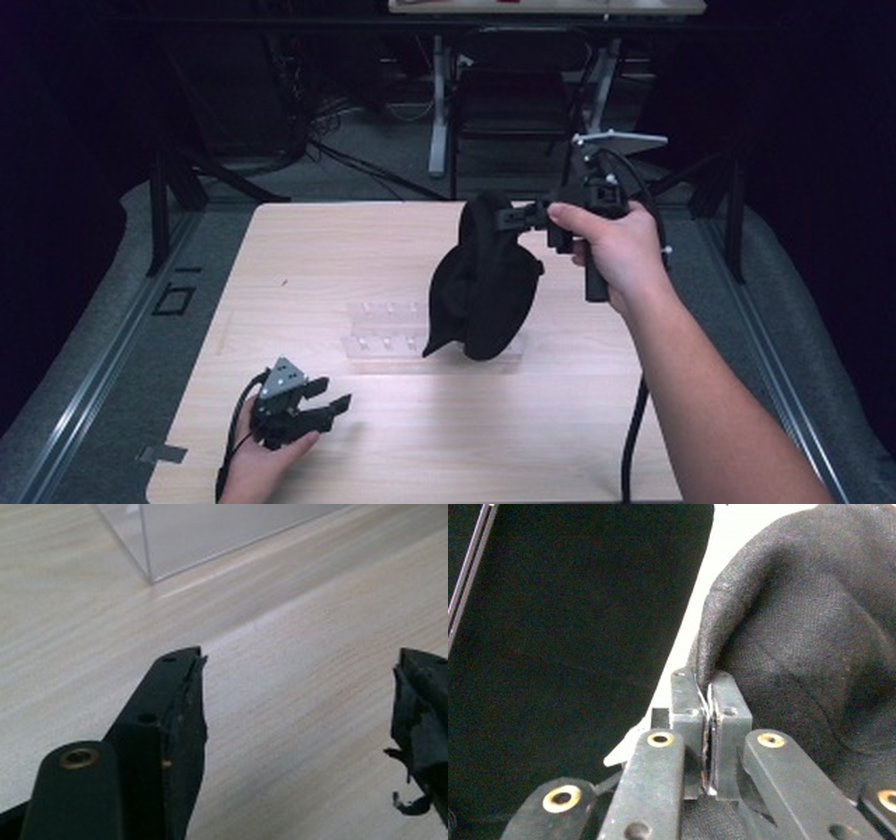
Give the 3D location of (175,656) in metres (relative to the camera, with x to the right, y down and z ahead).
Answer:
(-0.010, -0.003, 0.098)

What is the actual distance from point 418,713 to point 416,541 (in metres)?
0.136

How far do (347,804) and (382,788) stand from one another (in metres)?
0.013

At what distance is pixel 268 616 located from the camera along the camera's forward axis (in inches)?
6.66

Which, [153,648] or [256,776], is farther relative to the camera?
[153,648]

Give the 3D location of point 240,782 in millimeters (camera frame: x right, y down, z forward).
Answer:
(5, 34, 137)

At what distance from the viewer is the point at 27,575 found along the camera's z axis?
0.572ft

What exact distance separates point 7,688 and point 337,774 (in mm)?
111

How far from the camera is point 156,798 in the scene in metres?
0.075

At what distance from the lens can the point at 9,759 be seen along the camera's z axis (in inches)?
5.46

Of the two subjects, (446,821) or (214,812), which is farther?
(214,812)

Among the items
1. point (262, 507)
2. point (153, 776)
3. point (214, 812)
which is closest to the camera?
point (153, 776)

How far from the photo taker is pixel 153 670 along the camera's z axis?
93mm

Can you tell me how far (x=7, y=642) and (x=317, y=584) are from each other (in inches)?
4.64

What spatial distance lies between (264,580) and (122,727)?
119 millimetres

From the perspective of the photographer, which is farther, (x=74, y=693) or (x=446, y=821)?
(x=74, y=693)

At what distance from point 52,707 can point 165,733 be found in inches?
3.41

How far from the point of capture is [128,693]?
0.151 meters

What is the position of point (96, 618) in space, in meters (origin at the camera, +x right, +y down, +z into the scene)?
(-0.046, -0.020, 0.166)

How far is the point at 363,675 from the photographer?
0.157m

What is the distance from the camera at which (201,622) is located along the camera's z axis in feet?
0.546

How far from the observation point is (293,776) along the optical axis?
5.44 inches

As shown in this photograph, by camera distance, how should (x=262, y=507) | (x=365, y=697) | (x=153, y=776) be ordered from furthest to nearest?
1. (x=262, y=507)
2. (x=365, y=697)
3. (x=153, y=776)
